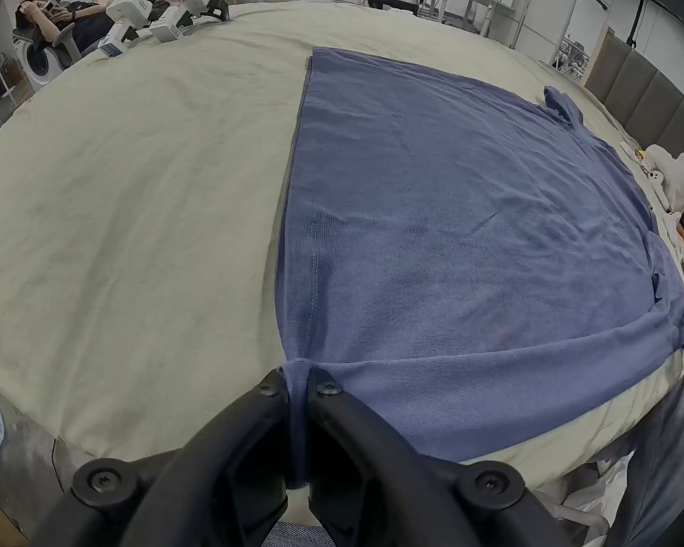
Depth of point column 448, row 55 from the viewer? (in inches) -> About 17.5 in
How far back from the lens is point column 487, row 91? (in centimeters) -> About 30.8 cm
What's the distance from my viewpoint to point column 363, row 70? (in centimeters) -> About 27.3 cm
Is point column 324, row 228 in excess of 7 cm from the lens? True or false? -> True
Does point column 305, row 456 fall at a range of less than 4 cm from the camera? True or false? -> False
